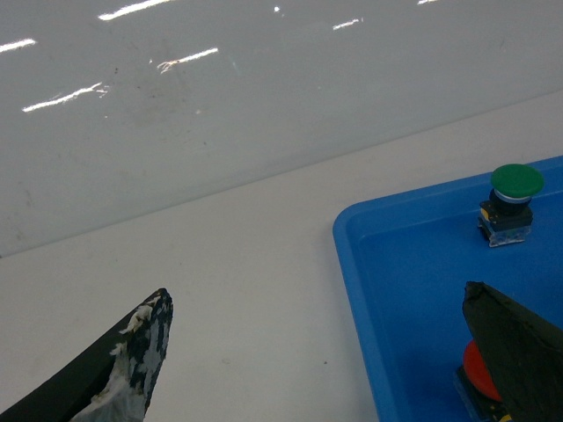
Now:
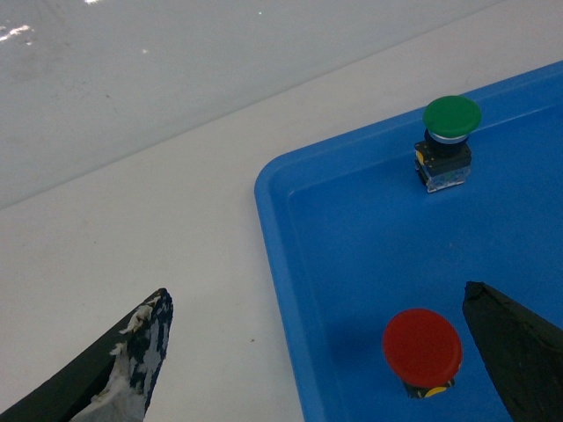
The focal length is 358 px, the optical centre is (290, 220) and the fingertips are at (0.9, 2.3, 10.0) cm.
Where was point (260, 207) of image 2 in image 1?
[338, 245]
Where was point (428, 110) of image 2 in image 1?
[496, 173]
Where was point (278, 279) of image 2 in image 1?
[355, 306]
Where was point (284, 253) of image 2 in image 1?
[361, 285]
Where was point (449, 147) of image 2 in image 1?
[513, 206]
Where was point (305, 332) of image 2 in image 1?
[382, 355]
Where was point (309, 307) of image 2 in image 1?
[381, 335]
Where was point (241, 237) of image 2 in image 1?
[316, 271]
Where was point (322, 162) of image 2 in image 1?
[392, 212]
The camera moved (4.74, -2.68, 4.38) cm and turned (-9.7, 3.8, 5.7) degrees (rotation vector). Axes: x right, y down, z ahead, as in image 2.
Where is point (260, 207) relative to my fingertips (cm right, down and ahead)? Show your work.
Same point in image 1: (338, 245)
Lens distortion: small
Corrected for the turn = (338, 245) rotated by (9.7, -3.8, -5.7) degrees = (313, 181)
Shift in x = 313 - 260 = 53 px
Pixels from centre = 313 - 290 = 23 px
Depth = (focal length * move right - pixels from centre * move ahead) / shift = (358 * 4.74 - 23 * 4.38) / 53 = (1696.92 - 100.74) / 53 = 1596.18 / 53 = 30.1 cm
Right of the camera = (x - centre x) * depth / focal length = (260 - 290) * 30.1 / 358 = -2.5 cm
Down from the camera = (y - centre y) * depth / focal length = (207 - 220) * 30.1 / 358 = -1.1 cm
Offset = (right, down, depth) - fingertips = (-2.5, -1.1, 30.1) - (0.9, 2.3, 10.0) = (-3.4, -3.4, 20.1) cm
Between the fingers? no
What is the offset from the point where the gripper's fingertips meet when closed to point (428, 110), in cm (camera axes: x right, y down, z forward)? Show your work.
Same point in image 1: (496, 173)
Lens distortion: small
Corrected for the turn = (496, 173) rotated by (9.7, -3.8, -5.7) degrees = (465, 93)
Shift in x = 465 - 428 = 37 px
Pixels from centre = 465 - 290 = 175 px
Depth = (focal length * move right - pixels from centre * move ahead) / shift = (358 * 4.74 - 175 * 4.38) / 37 = (1696.92 - 766.5) / 37 = 930.42 / 37 = 25.1 cm
Right of the camera = (x - centre x) * depth / focal length = (428 - 290) * 25.1 / 358 = 9.7 cm
Down from the camera = (y - centre y) * depth / focal length = (110 - 220) * 25.1 / 358 = -7.7 cm
Offset = (right, down, depth) - fingertips = (9.7, -7.7, 25.1) - (0.9, 2.3, 10.0) = (8.8, -10.0, 15.1) cm
Between the fingers? no
